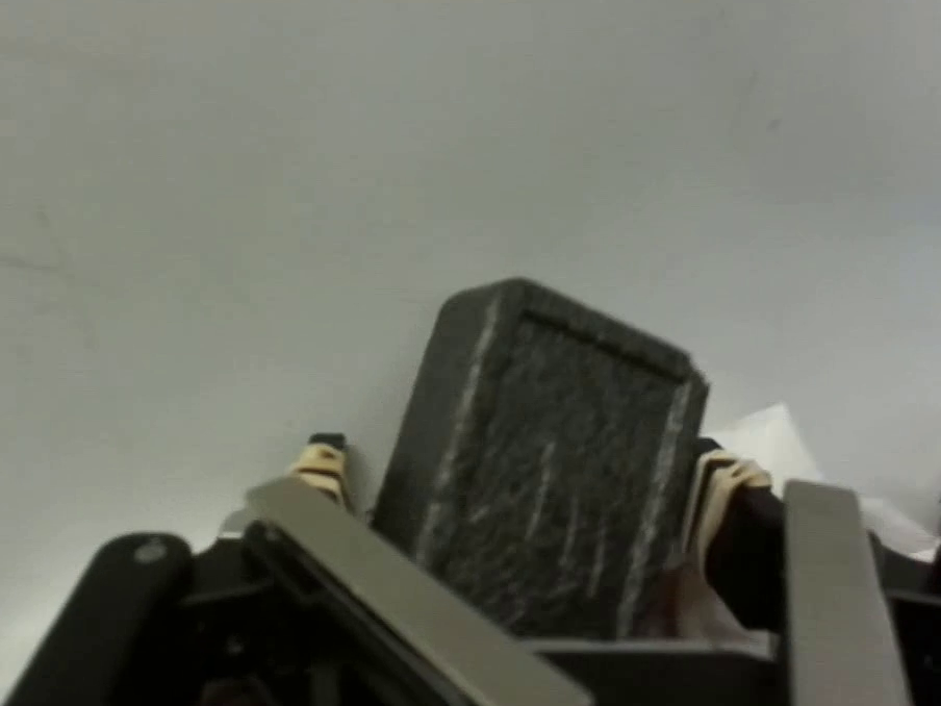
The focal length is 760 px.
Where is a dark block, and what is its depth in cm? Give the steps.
Position in the image: (530, 505)
Endpoints: (404, 419), (684, 509)
Apparent size = √((684 − 404)² + (509 − 419)²) = 294 px
Physical size ≈ 5.9 cm
Distance from the camera = focal length × physical size ÷ apparent size = 760 × 5.9 ÷ 294 = 15.3 cm
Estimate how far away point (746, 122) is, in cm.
18.9
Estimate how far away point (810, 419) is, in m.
0.251
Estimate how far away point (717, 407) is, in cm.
22.7
